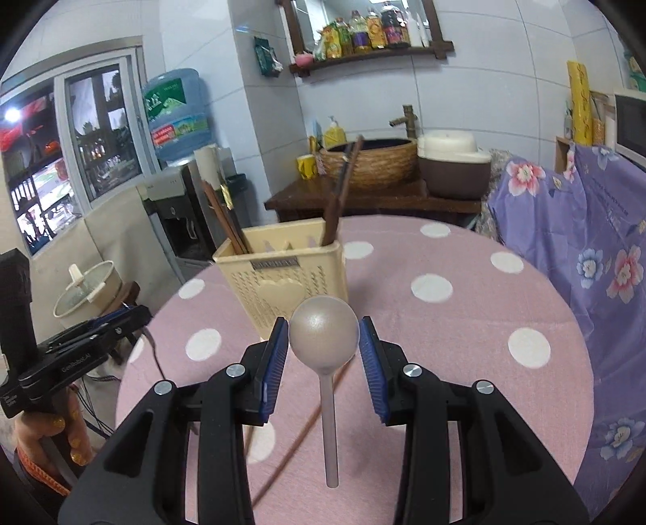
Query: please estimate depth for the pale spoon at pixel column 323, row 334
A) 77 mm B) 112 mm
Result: B
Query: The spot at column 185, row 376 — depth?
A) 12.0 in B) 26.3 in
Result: A
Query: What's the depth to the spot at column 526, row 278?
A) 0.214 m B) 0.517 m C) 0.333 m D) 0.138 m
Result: C
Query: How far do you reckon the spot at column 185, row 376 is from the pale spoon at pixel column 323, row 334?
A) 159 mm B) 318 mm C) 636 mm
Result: B
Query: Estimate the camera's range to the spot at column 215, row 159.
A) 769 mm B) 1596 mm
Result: A
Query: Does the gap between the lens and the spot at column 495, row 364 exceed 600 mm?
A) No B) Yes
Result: A
